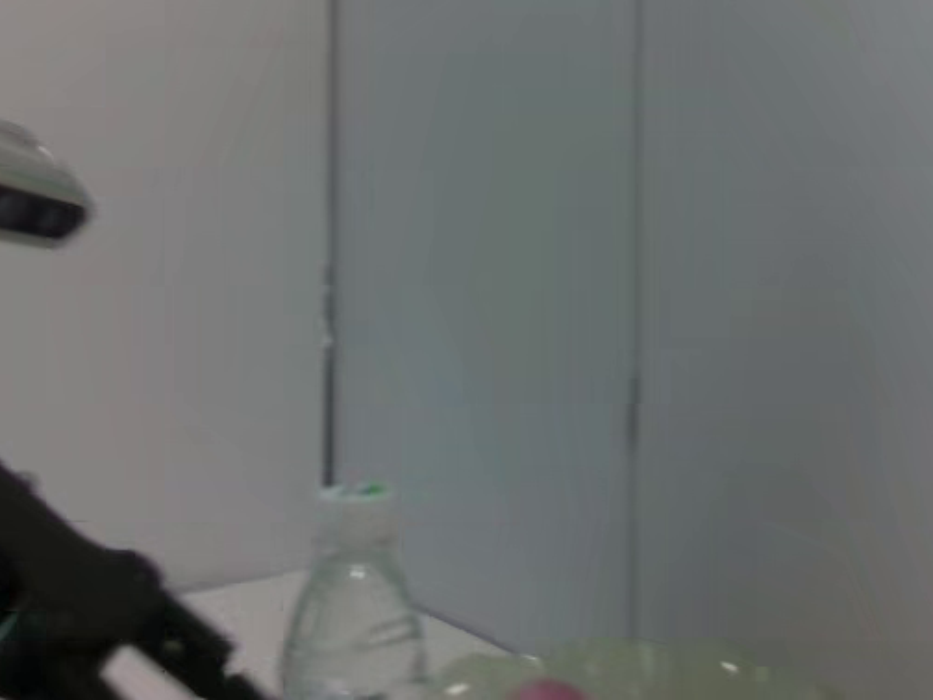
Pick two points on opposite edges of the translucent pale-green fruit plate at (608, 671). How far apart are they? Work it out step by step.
Physical size ≈ 17.8 cm
Edges: (445, 670), (782, 670)
Apparent size = 782 - 445 = 337 px
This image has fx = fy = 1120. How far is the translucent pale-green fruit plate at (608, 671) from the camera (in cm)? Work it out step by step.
Depth = focal length × physical size / apparent size = 1120 × 17.8 / 337 = 59.2 cm
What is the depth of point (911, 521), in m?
0.521
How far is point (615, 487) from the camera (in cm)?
68.6
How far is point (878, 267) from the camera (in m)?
0.532
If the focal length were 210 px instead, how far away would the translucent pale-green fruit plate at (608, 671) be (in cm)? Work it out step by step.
Depth = focal length × physical size / apparent size = 210 × 17.8 / 337 = 11.1 cm
